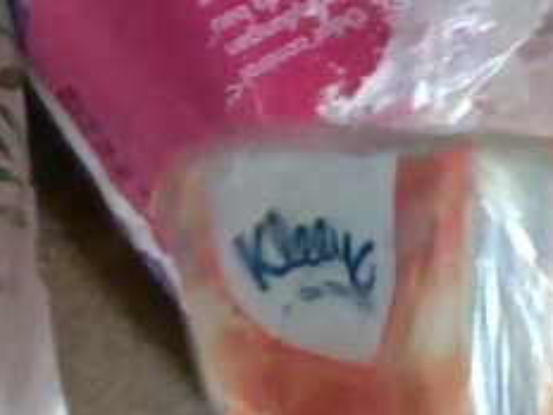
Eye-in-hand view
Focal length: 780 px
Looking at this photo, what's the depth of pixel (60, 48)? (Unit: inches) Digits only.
5.1
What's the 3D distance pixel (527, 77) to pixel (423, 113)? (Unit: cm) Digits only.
2.7
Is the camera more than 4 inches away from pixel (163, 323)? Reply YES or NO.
YES
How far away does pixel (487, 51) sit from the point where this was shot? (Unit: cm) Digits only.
13.6
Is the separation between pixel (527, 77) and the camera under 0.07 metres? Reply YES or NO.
NO
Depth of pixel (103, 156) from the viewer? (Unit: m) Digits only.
0.133
